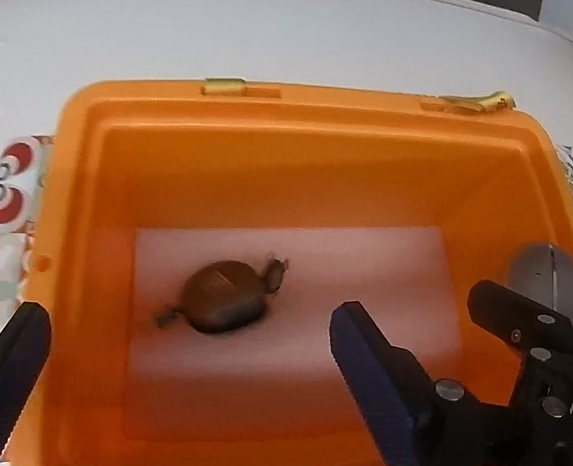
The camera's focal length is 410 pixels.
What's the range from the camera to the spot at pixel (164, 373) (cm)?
The camera is 25.6 cm from the spot at pixel (164, 373).
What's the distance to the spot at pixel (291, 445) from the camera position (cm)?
The spot at pixel (291, 445) sits about 24.2 cm away.
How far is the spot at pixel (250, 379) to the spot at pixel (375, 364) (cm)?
That's roughly 18.9 cm.
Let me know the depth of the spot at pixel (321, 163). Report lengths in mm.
I'd say 237 mm.
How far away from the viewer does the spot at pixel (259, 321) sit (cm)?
Depth: 28.4 cm.
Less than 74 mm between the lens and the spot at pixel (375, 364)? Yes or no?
No.
